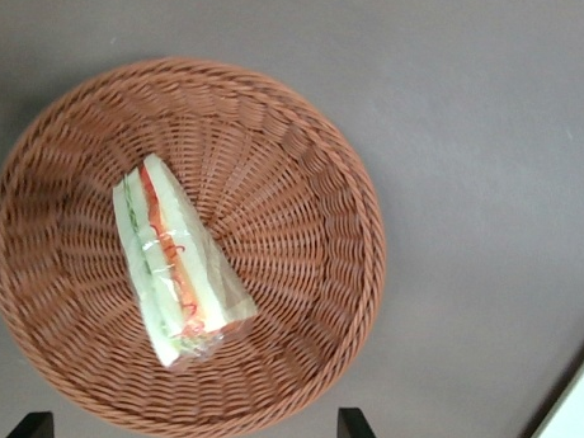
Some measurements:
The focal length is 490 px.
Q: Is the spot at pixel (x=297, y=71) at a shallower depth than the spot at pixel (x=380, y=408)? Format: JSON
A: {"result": true}
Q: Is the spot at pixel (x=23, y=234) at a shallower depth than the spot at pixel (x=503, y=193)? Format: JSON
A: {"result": true}
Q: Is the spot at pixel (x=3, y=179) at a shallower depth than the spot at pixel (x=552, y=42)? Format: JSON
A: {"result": true}
